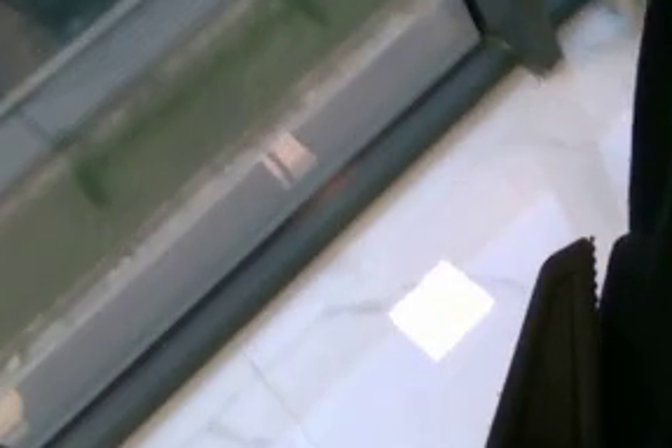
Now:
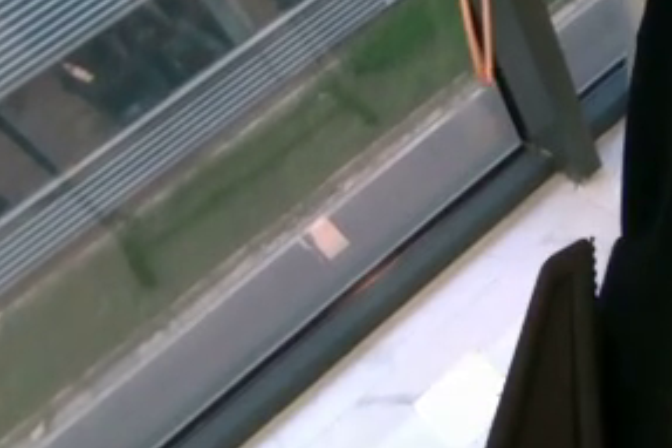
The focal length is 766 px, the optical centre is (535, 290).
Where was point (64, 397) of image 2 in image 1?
[37, 328]
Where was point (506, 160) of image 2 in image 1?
[466, 57]
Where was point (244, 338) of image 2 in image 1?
[215, 261]
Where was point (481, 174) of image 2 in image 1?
[446, 82]
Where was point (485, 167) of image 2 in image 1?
[445, 65]
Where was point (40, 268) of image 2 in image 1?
out of view
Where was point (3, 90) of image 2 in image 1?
out of view
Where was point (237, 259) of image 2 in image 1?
[200, 179]
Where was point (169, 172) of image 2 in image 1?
[120, 90]
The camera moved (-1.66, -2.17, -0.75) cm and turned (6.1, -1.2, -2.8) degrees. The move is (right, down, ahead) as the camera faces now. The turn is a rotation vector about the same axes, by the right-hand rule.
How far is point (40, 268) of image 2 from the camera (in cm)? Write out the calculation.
Same point in image 1: out of view, so can't triangulate
Estimated depth ≈ 119.6 cm
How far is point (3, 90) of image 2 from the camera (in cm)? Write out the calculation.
Same point in image 1: out of view, so can't triangulate
Estimated depth ≈ 106.0 cm
